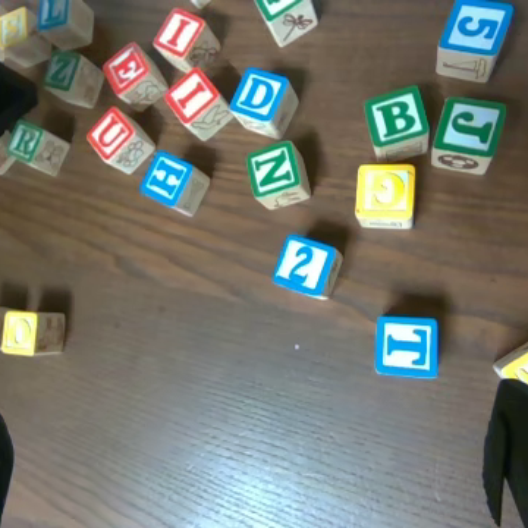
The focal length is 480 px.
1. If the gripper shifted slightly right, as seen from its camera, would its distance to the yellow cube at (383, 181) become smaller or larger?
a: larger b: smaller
b
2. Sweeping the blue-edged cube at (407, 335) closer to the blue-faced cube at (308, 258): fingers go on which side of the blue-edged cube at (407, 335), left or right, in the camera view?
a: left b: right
b
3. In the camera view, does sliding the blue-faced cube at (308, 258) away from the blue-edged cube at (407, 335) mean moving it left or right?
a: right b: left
b
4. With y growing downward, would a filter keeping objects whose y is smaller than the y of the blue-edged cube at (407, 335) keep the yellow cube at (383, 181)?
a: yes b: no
a
